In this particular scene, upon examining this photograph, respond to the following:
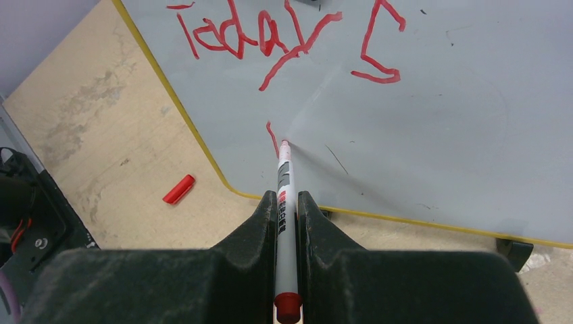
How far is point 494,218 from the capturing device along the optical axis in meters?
0.211

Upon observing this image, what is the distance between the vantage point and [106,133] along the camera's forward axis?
0.425 m

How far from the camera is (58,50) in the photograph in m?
0.544

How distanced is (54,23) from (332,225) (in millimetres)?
701

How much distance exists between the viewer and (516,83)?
135mm

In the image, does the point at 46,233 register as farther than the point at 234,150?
Yes

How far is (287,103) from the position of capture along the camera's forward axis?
0.622 ft

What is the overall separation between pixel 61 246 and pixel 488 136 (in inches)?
18.53

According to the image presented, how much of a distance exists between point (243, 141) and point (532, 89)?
0.592 feet

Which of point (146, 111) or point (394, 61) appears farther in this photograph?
point (146, 111)

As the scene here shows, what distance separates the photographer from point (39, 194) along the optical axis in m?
0.406

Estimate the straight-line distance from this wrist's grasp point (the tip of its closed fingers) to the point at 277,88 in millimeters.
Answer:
82

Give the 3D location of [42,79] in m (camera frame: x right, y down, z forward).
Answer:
(-0.451, -0.155, 0.523)

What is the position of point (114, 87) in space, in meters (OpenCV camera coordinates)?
(-0.280, -0.124, 0.458)

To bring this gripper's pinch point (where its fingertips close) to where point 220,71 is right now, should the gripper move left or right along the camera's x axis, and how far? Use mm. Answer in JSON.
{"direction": "left", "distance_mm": 43}

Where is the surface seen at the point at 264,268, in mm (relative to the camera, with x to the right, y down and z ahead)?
(-7, 27, 76)

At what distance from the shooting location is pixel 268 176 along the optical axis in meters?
0.262

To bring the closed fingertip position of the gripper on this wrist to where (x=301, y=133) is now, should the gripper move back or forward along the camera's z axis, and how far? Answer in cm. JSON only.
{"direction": "forward", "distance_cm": 5.9}

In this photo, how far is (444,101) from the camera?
0.505 ft

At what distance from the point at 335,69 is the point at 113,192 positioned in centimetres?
35.1

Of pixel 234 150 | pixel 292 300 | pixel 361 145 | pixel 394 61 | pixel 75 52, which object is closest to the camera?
pixel 292 300

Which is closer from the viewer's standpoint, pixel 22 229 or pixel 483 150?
pixel 483 150

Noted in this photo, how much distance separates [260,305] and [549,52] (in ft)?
0.496

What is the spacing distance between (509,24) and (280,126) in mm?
135

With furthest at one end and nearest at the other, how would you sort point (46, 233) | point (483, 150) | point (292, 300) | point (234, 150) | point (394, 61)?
point (46, 233) → point (234, 150) → point (483, 150) → point (394, 61) → point (292, 300)

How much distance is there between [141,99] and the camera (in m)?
0.429

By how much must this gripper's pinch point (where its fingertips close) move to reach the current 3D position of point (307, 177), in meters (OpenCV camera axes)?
(0.015, -0.016, 0.099)
